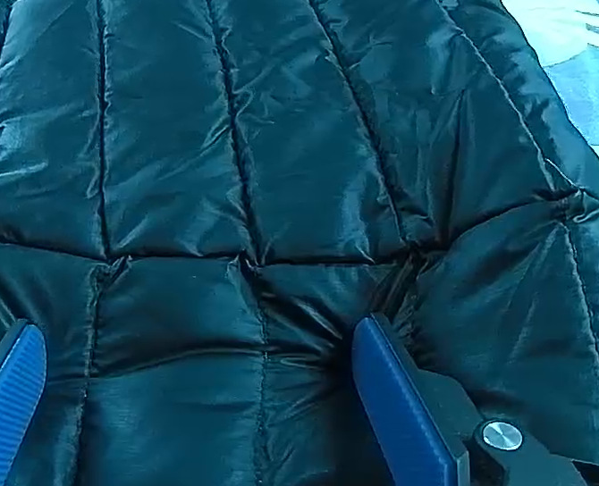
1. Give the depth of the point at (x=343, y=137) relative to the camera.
That's 144 mm.
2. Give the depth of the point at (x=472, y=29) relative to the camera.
That's 160 mm.
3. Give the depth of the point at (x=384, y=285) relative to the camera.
That's 124 mm.
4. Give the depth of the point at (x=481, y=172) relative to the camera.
That's 132 mm.
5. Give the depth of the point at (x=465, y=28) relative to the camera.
That's 161 mm.
